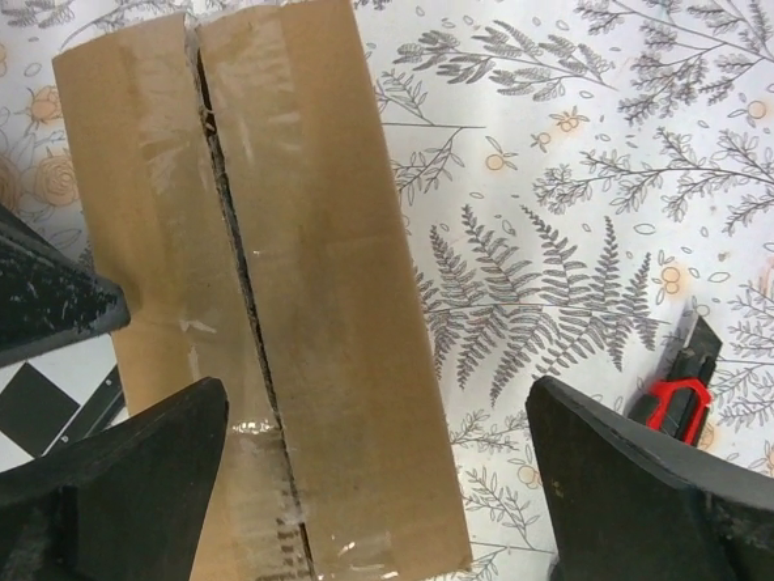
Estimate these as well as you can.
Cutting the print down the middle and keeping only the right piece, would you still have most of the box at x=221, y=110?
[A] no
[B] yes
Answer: A
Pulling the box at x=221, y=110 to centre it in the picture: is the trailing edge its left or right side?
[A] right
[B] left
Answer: B
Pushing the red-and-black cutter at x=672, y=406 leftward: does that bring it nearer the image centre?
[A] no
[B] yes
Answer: B
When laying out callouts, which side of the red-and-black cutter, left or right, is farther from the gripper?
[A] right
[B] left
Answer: A
